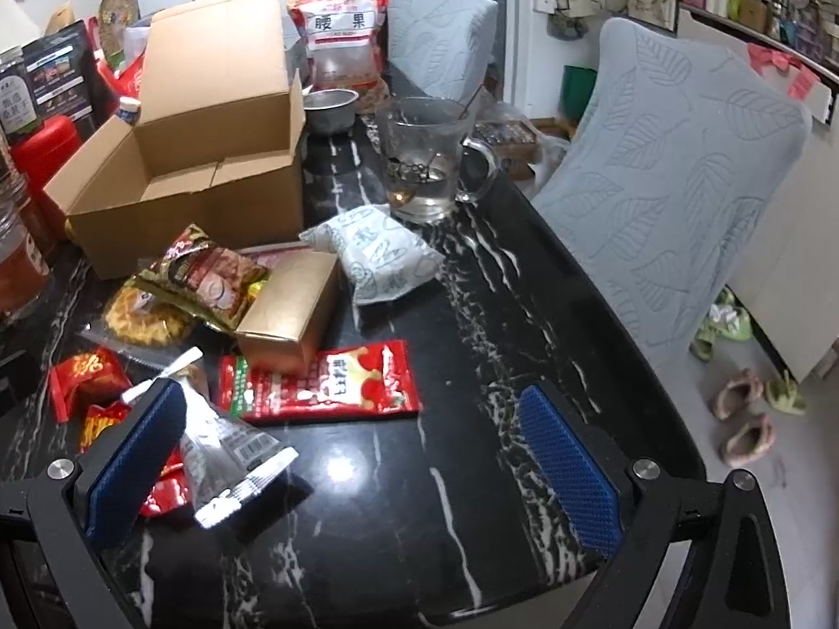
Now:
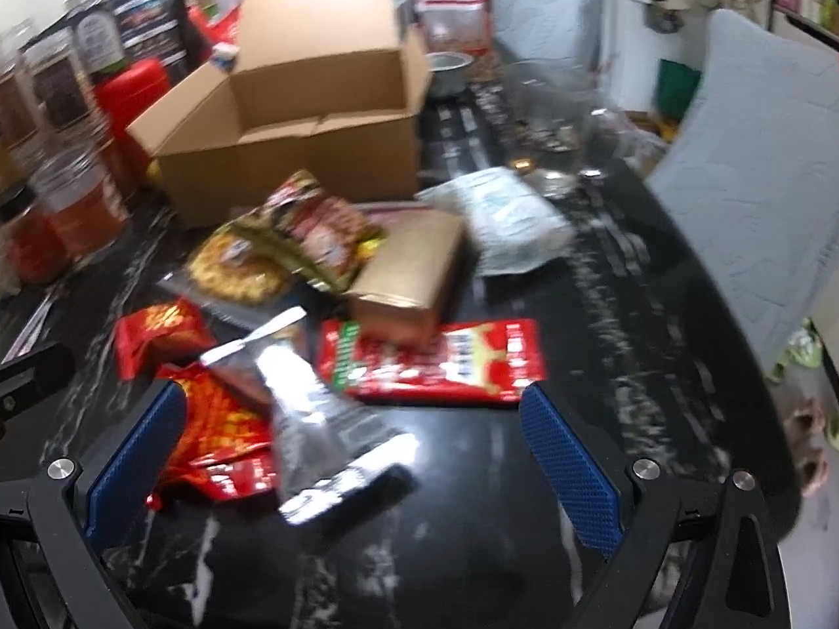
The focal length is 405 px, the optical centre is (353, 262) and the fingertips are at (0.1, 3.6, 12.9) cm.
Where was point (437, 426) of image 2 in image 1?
[322, 439]
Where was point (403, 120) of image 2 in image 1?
[284, 168]
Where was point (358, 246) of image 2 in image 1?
[247, 289]
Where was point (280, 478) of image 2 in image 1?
[191, 492]
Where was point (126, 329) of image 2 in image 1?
[57, 377]
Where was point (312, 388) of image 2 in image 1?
[209, 415]
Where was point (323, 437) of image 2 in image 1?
[222, 455]
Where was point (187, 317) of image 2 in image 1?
[106, 363]
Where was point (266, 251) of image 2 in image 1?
[167, 300]
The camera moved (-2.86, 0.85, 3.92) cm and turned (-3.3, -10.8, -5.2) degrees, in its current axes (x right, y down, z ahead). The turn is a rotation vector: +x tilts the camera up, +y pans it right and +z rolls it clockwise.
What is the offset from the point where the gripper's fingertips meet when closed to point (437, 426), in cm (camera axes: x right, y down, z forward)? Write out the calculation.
Same point in image 1: (322, 439)
Lens distortion: too large to triangulate
Depth ≈ 20.5 cm
Right of the camera ≈ 4.6 cm
Down from the camera ≈ 9.0 cm
From the fingertips = (right, down, depth) − fingertips = (4.6, 9.0, 20.5) − (0.1, 3.6, 12.9) = (4.5, 5.4, 7.6) cm
If I closed now, would that point be between the fingertips? no
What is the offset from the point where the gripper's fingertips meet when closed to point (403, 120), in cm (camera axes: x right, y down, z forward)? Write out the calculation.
Same point in image 1: (284, 168)
Lens distortion: too large to triangulate
Depth ≈ 29.4 cm
Right of the camera ≈ 3.8 cm
Down from the camera ≈ -10.8 cm
From the fingertips = (right, down, depth) − fingertips = (3.8, -10.8, 29.4) − (0.1, 3.6, 12.9) = (3.7, -14.4, 16.5) cm
If I closed now, would that point be between the fingertips? no
